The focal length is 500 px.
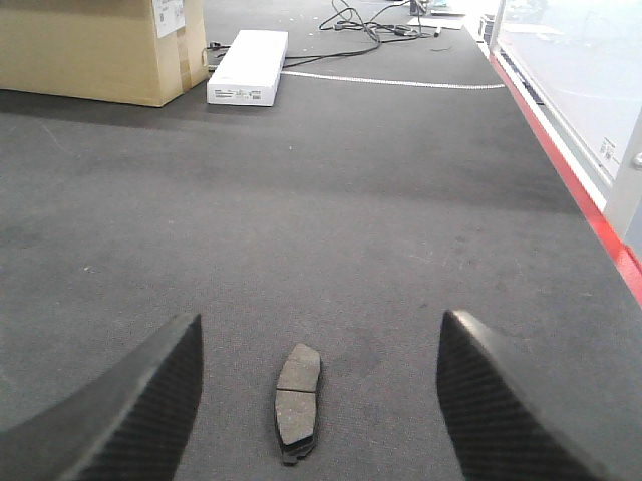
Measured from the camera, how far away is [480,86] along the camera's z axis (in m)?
1.250

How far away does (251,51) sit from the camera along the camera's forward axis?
4.155 ft

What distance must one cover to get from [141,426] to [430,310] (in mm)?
466

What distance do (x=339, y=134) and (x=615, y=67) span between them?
0.457m

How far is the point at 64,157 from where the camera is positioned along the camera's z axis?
0.807 m

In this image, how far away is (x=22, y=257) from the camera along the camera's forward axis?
57.3cm

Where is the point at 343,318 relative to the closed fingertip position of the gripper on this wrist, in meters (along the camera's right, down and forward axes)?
(0.024, 0.065, 0.385)

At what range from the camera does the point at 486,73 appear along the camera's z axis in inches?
53.40

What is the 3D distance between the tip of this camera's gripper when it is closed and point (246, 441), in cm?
30.2

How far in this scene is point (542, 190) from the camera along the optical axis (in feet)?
2.531

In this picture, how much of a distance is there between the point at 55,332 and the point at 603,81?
862 millimetres

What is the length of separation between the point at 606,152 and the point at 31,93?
1.104 meters

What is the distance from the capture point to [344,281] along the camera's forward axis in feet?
1.835

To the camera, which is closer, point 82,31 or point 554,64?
point 82,31

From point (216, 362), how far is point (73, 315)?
0.524 ft

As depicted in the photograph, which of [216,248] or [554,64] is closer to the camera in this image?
[216,248]

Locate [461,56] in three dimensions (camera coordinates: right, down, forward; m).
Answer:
(0.432, -0.513, 1.528)

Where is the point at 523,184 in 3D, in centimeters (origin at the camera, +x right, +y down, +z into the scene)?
(31.8, -6.2, 78.7)

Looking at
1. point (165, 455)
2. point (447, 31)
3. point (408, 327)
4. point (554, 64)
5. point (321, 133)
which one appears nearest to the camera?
point (165, 455)

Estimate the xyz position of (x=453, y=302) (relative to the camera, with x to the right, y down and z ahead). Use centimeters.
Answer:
(14.3, 8.3, 53.4)

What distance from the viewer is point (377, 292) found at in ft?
1.785

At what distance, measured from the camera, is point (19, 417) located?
0.393m

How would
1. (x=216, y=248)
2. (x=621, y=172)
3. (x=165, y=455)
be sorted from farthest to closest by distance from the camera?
(x=621, y=172) → (x=216, y=248) → (x=165, y=455)

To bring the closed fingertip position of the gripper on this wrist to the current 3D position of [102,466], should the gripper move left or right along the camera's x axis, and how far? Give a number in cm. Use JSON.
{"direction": "left", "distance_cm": 2.9}

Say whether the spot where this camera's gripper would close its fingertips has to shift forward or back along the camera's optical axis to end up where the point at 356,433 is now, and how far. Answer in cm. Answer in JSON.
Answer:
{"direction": "forward", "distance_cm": 27.3}

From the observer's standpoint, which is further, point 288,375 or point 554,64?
point 554,64

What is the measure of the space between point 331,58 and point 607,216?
0.966m
